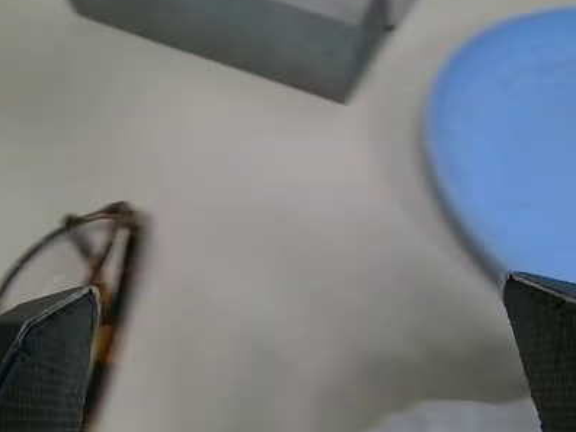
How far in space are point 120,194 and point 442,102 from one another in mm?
141

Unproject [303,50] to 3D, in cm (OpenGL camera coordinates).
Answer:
(0.6, 7.4, -26.5)

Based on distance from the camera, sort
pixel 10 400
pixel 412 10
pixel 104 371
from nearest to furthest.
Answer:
pixel 10 400
pixel 104 371
pixel 412 10

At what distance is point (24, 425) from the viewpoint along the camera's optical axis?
0.065 meters

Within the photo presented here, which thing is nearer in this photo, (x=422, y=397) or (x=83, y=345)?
(x=83, y=345)

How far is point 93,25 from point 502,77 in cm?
20.9

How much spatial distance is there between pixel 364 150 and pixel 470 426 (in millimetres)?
128

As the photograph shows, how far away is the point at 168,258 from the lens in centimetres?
20.8

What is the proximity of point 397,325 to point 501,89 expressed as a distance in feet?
0.447

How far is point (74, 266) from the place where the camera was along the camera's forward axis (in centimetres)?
20.2

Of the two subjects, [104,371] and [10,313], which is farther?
[104,371]

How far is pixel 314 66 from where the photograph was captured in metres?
0.268

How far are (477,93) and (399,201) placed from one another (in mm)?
71

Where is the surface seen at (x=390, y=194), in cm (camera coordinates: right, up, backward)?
(4.1, 0.8, -23.7)

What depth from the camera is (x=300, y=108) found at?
0.273 meters

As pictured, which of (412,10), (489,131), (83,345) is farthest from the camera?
(412,10)

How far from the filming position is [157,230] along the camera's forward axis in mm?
217

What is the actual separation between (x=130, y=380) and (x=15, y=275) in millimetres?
61

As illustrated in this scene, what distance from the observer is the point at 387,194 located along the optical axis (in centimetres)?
23.6

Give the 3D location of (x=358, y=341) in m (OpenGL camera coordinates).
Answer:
(0.023, -0.042, -0.191)

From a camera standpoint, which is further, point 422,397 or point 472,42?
point 472,42

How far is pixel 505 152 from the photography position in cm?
25.0

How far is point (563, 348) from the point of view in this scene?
85 millimetres
